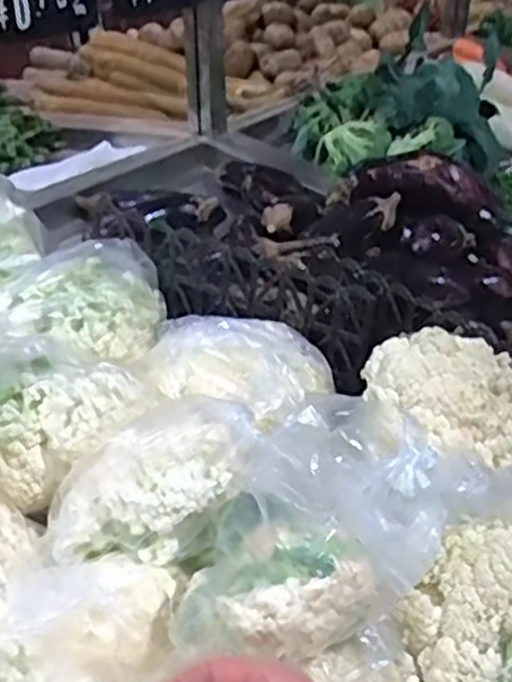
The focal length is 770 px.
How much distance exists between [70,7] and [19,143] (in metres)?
0.453

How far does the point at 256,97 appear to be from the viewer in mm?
1742

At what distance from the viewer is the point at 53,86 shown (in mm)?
1977

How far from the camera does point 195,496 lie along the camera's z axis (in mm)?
618

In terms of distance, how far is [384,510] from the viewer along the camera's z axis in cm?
65.0

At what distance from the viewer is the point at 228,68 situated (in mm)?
1979

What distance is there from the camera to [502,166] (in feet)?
5.249

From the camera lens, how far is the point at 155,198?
50.97 inches

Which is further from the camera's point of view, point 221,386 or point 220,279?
point 220,279

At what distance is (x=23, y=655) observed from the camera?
1.656ft

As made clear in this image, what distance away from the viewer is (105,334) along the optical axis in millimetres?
838

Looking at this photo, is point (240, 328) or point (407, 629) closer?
point (407, 629)

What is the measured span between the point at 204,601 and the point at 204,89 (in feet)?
3.853

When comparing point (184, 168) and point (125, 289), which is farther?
point (184, 168)

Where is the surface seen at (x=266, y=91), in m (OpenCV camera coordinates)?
(0.027, -0.560, 1.845)

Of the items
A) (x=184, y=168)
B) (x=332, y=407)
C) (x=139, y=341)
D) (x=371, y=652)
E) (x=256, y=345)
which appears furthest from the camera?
(x=184, y=168)

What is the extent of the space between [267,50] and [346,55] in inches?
10.32

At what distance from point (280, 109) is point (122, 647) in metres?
1.387

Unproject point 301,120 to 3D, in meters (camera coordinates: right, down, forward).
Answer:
(0.097, -0.451, 1.666)

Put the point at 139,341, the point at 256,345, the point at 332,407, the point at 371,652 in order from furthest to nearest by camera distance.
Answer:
the point at 139,341
the point at 256,345
the point at 332,407
the point at 371,652

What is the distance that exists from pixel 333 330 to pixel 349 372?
5.7cm

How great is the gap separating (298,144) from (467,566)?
1.165 meters

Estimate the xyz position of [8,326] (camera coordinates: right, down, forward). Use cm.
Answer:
(-26.0, -1.3, 83.3)
